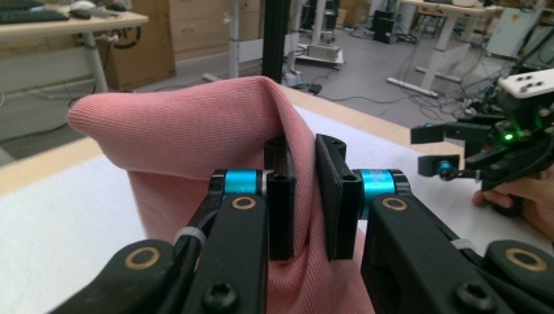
<question>Can you tell me which is farther away, the point at x=141, y=276 or the point at x=443, y=110?</question>
<answer>point at x=443, y=110</answer>
<question>How far does the point at x=60, y=72 lie from the point of view of this shot in meters?</question>
<answer>1.50</answer>
<question>Work out whether the point at x=450, y=168 or the point at x=243, y=52 is the more distant one.</question>
<answer>point at x=243, y=52</answer>
<question>which is deeper the point at x=82, y=84 or the point at x=549, y=182</question>
<answer>point at x=82, y=84</answer>
<question>how far the point at x=450, y=168 from the point at x=82, y=84
Answer in meters.</question>
<answer>2.54</answer>
<question>In three-dimensional space, how far apart are the point at x=243, y=52 and the point at x=549, y=182 in meters?</question>
<answer>2.09</answer>
<question>Tell me the distance between the point at x=60, y=72 and the point at x=443, y=110. Answer in meters.</question>
<answer>2.73</answer>
